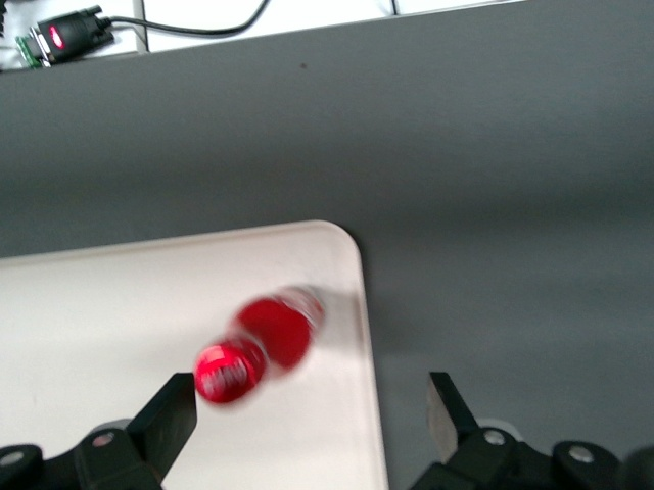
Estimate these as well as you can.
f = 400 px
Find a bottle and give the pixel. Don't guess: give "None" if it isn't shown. (257, 352)
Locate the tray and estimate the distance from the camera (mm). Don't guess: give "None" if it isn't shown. (123, 305), 354 millimetres
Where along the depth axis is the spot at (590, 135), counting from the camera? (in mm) 344
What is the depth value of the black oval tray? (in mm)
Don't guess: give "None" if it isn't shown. None
